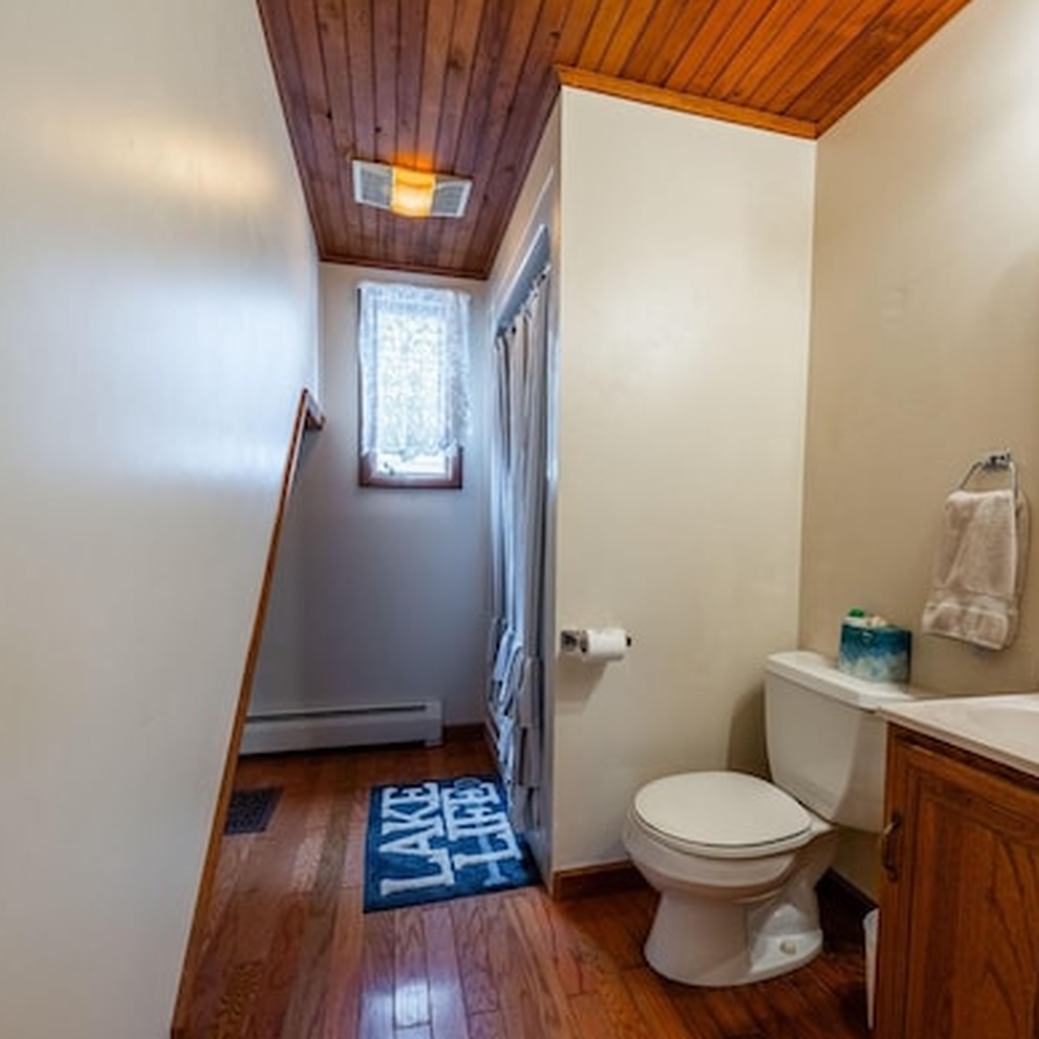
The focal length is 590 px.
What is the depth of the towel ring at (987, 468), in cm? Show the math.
Opposite edges: (957, 485), (1018, 485)
Physical size ≈ 13.7 cm
Size in pixels = 1018 - 957 = 61 px
Depth = focal length * physical size / size in pixels = 590 * 13.7 / 61 = 132.5 cm
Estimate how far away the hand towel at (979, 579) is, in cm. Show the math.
Opposite edges: (1000, 488), (966, 644)
Physical size ≈ 35.1 cm
Size in pixels = sqrt((1000 - 966)^2 + (644 - 488)^2) = 160 px
Depth = focal length * physical size / size in pixels = 590 * 35.1 / 160 = 129.4 cm
